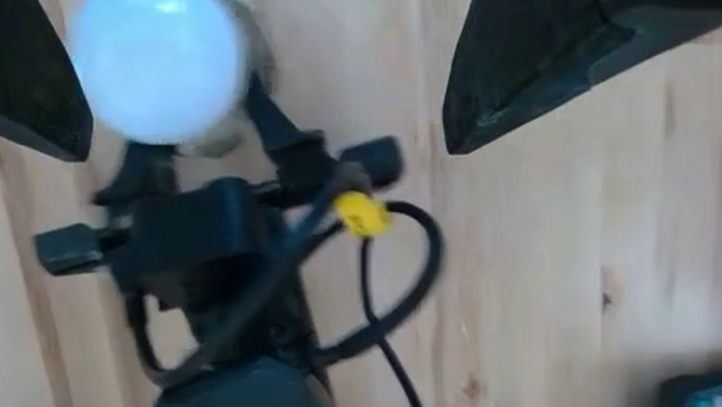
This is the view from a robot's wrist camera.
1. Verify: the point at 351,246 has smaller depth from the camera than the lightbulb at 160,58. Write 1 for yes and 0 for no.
0
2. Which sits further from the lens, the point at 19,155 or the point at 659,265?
the point at 659,265
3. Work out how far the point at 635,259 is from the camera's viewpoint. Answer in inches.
approximately 15.5 inches
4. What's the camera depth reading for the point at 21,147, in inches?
approximately 11.6 inches
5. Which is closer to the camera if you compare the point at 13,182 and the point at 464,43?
the point at 464,43
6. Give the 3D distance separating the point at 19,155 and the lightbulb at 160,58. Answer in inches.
approximately 7.5 inches
